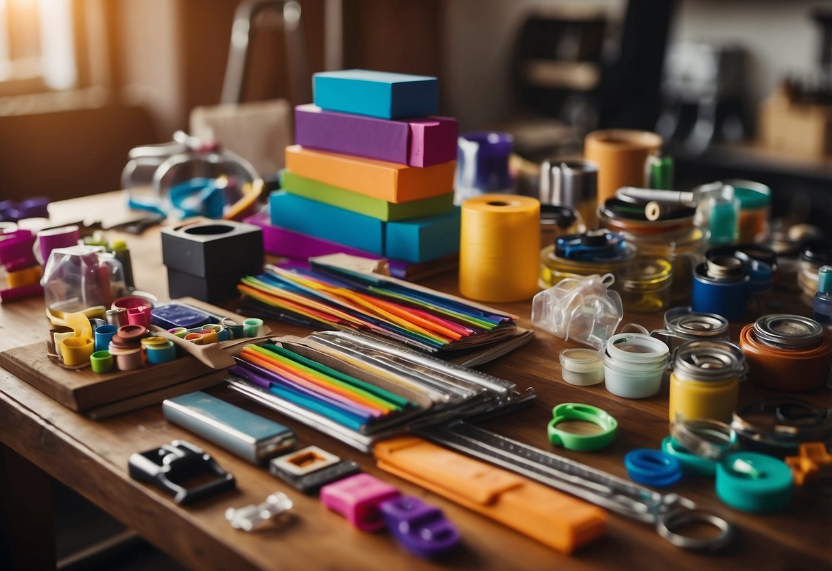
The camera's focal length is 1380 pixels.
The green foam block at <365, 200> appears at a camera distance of 109.6 centimetres.
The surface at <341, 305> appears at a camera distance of 98.5 centimetres.
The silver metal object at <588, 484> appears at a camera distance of 78.1 centimetres.
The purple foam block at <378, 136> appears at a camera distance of 108.1 centimetres.
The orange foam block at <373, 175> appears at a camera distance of 107.7 centimetres.
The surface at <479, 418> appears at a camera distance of 85.6 centimetres.
